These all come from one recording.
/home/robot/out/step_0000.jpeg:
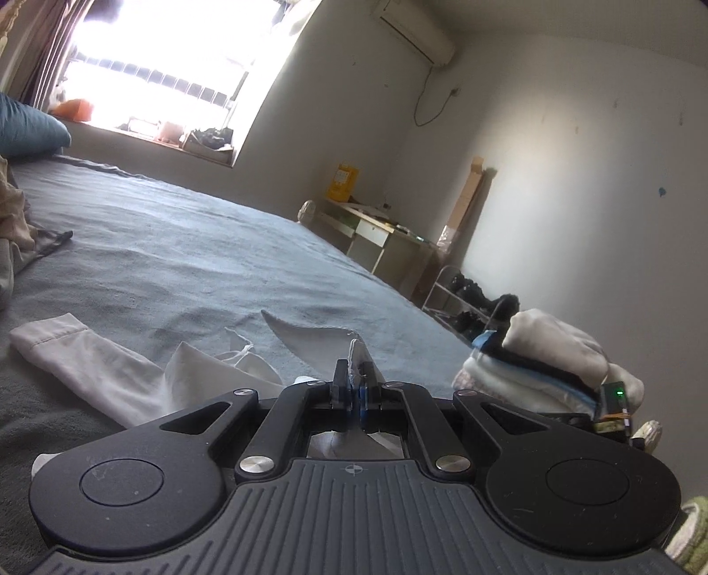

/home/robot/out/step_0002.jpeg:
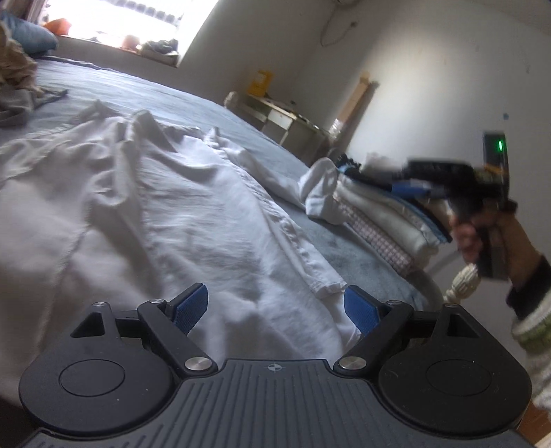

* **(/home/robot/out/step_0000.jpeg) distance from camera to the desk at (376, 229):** 1.96 meters
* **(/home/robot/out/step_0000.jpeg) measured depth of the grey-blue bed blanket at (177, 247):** 0.62 meters
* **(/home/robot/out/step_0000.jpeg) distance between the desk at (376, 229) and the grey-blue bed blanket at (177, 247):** 1.46 meters
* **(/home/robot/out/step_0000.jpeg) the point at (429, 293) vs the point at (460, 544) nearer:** The point at (460, 544)
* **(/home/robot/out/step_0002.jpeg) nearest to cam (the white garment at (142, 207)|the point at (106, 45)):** The white garment at (142, 207)
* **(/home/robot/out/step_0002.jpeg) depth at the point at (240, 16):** 1.78 meters
